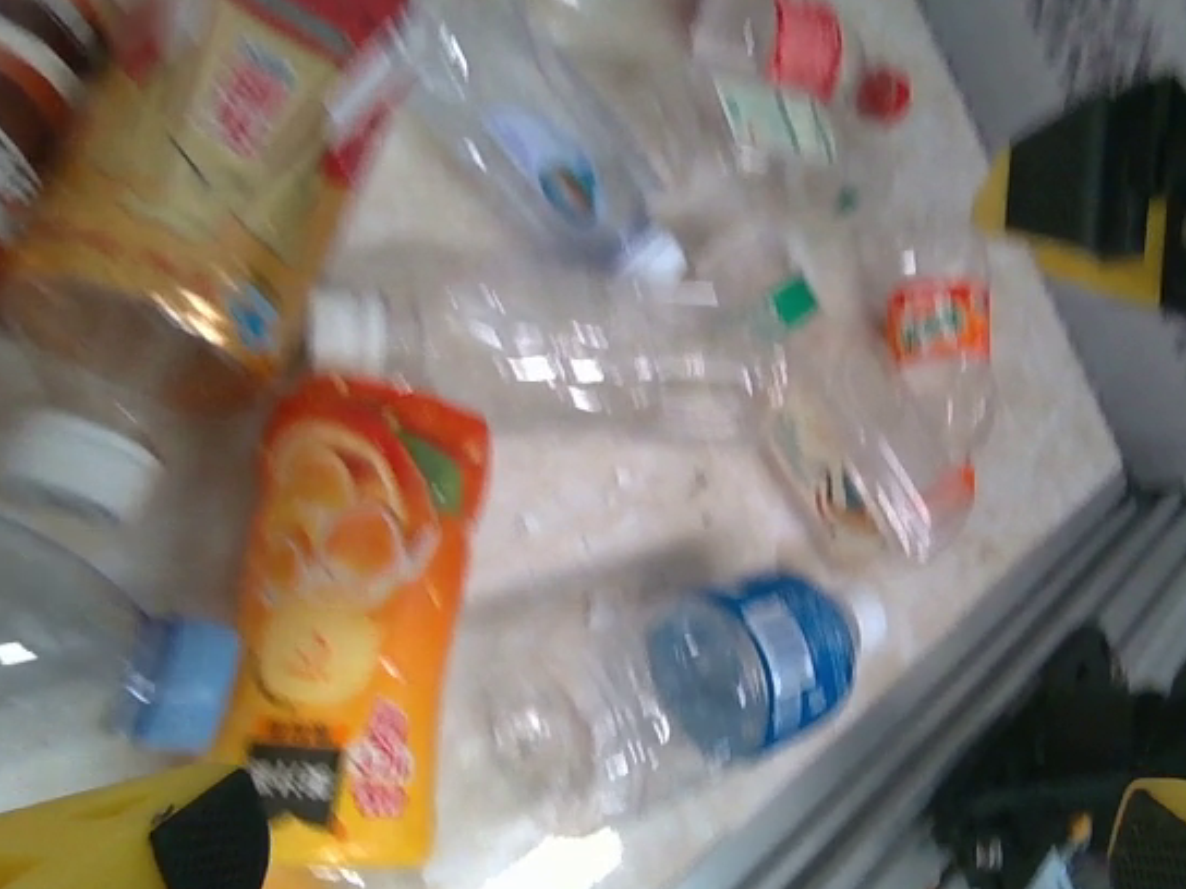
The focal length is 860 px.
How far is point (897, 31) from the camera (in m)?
0.58
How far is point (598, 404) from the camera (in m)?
0.31
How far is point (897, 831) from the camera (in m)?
0.39
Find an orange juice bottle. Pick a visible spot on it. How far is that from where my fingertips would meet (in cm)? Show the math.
Where the fingertips would meet: at (688, 814), depth ~ 9.4 cm
Orange juice bottle: at (373, 471), depth ~ 22.3 cm
Ahead = object depth - fingertip depth = 22.3 - 9.4 = 12.9 cm
Right of the fingertips ~ -8.1 cm
Down from the fingertips ~ -4.2 cm
Distance = sqrt(ahead**2 + right**2 + down**2) = sqrt(12.9**2 + (-8.1)**2 + (-4.2)**2) = 15.8 cm
